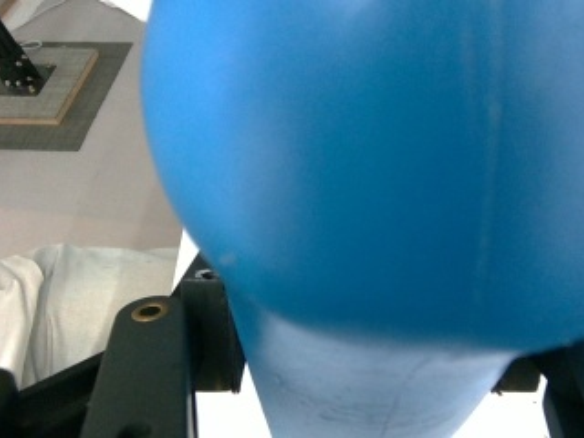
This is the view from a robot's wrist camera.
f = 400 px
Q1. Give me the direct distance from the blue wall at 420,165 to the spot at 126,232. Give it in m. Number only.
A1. 1.160

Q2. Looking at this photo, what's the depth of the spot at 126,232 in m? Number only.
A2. 1.104

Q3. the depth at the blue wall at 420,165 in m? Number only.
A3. 0.040

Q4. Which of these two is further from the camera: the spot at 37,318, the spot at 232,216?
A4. spot at 37,318

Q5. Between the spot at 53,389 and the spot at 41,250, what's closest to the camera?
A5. spot at 53,389

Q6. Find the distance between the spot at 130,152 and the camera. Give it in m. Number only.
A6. 1.260

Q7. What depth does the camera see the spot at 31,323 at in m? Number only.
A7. 0.398

